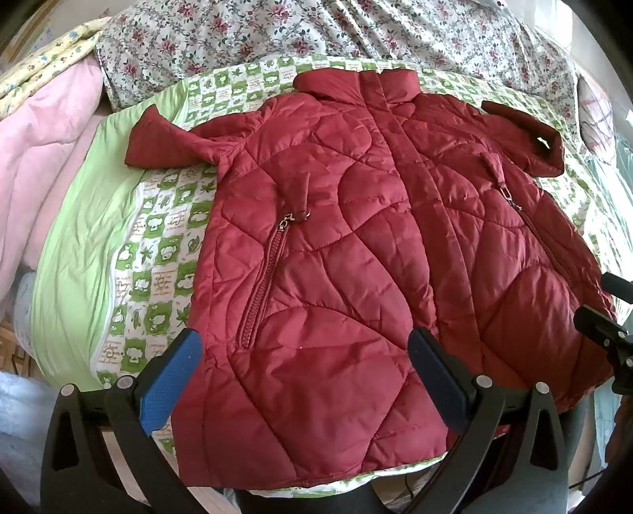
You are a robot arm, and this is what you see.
Pixel (453, 381) is less than 2.7 centimetres from camera, true? Write 1 for yes and 0 for no.
0
What distance is pixel (327, 406) from the camera at, in centimeters?
17.4 centimetres
Can you see the dark red quilted jacket? Write 1 for yes and 0 for no.
1
